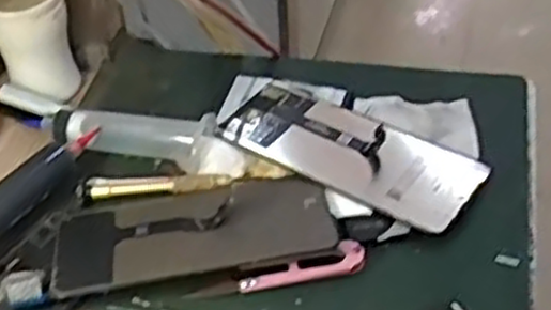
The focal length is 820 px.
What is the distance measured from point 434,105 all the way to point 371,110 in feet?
0.14

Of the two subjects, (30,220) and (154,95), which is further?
(154,95)

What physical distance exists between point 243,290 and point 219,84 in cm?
18.1

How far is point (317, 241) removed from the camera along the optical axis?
0.46 meters

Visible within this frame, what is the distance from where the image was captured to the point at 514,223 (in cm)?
47.6

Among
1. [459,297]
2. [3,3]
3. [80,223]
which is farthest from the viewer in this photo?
[3,3]

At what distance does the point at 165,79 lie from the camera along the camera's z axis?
590 mm

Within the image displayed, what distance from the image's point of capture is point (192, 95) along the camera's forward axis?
0.56 m

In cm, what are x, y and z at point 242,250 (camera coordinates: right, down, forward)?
(-1.9, 5.3, 46.1)

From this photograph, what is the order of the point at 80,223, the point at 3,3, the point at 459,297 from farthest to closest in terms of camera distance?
the point at 3,3
the point at 80,223
the point at 459,297

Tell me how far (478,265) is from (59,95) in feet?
1.02

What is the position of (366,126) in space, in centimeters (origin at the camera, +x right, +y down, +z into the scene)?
(5.8, -1.8, 53.1)

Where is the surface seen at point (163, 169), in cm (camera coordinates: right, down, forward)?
(-7.3, 0.9, 53.1)

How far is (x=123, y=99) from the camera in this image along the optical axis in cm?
56.5

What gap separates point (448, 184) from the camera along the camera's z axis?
0.50 m

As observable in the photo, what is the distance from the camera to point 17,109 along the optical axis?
1.846 feet

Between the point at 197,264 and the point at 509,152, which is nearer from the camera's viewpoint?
the point at 197,264

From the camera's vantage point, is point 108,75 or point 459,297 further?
point 108,75

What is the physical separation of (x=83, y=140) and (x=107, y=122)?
3.1 centimetres

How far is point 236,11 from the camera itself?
1.843 feet

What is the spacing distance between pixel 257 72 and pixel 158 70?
0.248 feet

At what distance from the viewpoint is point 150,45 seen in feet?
2.06

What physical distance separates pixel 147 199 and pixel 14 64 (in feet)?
0.50
